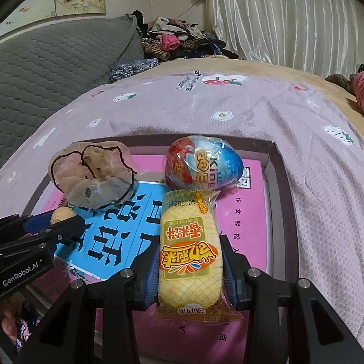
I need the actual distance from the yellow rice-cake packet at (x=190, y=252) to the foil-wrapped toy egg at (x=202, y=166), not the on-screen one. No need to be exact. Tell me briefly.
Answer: 72 mm or so.
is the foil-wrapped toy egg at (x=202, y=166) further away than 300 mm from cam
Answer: No
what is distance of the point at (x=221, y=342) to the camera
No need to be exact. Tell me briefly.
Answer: About 78 mm from the camera.
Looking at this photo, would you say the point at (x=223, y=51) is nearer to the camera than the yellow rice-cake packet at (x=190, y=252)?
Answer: No
